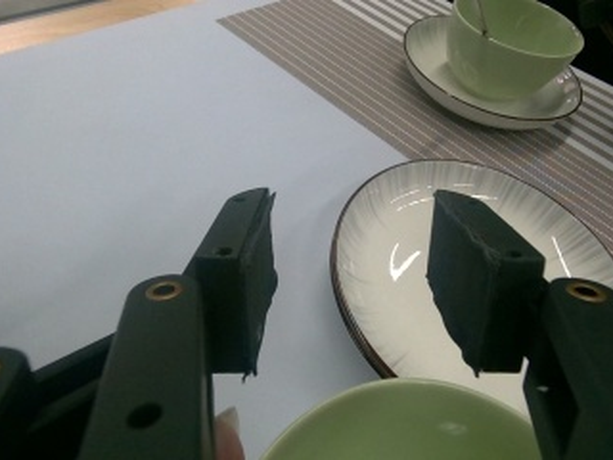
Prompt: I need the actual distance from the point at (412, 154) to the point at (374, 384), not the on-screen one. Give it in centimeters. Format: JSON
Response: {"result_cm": 24.7}

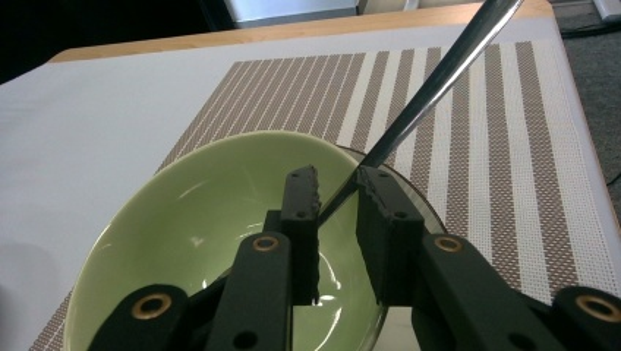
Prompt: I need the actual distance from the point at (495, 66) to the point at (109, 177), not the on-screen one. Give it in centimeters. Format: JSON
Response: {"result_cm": 34.3}

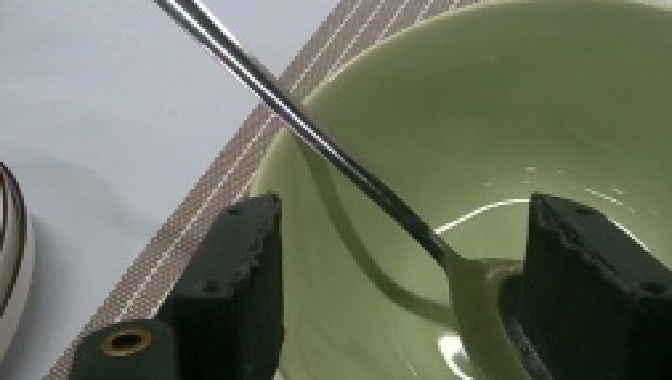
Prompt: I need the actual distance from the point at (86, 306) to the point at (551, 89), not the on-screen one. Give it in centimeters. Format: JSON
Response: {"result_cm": 19.0}

